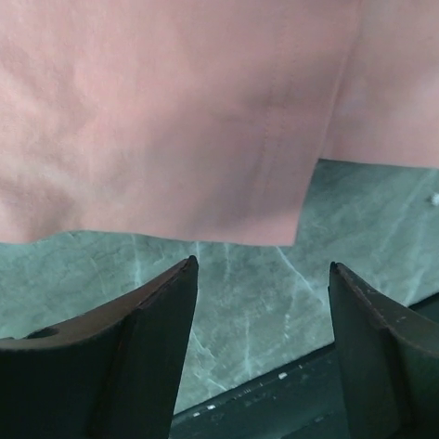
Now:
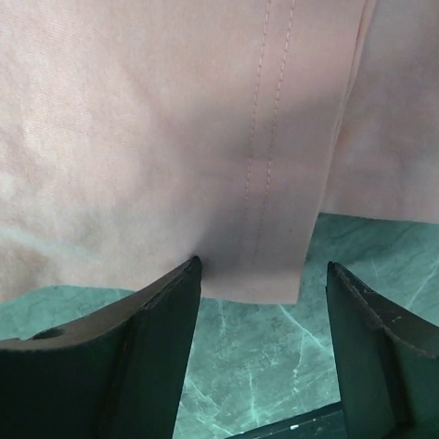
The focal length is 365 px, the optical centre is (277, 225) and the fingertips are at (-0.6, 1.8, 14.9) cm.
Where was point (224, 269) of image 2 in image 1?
[235, 213]
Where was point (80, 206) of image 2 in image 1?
[116, 145]
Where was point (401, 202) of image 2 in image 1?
[380, 148]
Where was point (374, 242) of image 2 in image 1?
[358, 187]
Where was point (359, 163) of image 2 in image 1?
[351, 115]
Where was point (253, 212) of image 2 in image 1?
[266, 158]
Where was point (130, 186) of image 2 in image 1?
[164, 127]
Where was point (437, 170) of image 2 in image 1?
[408, 120]
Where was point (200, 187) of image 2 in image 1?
[225, 131]
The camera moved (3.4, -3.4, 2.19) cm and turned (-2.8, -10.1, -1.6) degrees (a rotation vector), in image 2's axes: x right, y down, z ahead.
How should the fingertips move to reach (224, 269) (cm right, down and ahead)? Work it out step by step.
In image 1: (235, 213)
Lens distortion: small
Corrected for the turn = (235, 213) rotated by (2.8, 10.1, 1.6) degrees = (300, 195)
Disparity in x = 300 − 224 = 76 px
Pixels from centre = 300 − 277 = 23 px
Depth = (focal length × move right − pixels from centre × move ahead) / disparity = (365 × 3.4 − 23 × 2.19) / 76 = (1241 − 50.37) / 76 = 1190.63 / 76 = 15.7 cm
Right of the camera = (x − centre x) × depth / focal length = (224 − 277) × 15.7 / 365 = -2.3 cm
Down from the camera = (y − centre y) × depth / focal length = (269 − 225) × 15.7 / 365 = 1.9 cm
From the fingertips = (right, down, depth) − fingertips = (-2.3, 1.9, 15.7) − (-0.6, 1.8, 14.9) = (-1.7, 0.1, 0.8) cm
If I closed now, would that point be between the fingertips? yes
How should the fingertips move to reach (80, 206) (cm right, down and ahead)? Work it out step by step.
In image 1: (116, 145)
Lens distortion: small
Corrected for the turn = (116, 145) rotated by (2.8, 10.1, 1.6) degrees = (189, 128)
Disparity in x = 189 − 80 = 109 px
Pixels from centre = 189 − 277 = -88 px
Depth = (focal length × move right − pixels from centre × move ahead) / disparity = (365 × 3.4 − (-88) × 2.19) / 109 = (1241 − (-192.72)) / 109 = 1433.72 / 109 = 13.2 cm
Right of the camera = (x − centre x) × depth / focal length = (80 − 277) × 13.2 / 365 = -7.1 cm
Down from the camera = (y − centre y) × depth / focal length = (206 − 225) × 13.2 / 365 = -0.7 cm
From the fingertips = (right, down, depth) − fingertips = (-7.1, -0.7, 13.2) − (-0.6, 1.8, 14.9) = (-6.5, -2.5, -1.7) cm
If I closed now, would that point be between the fingertips? no
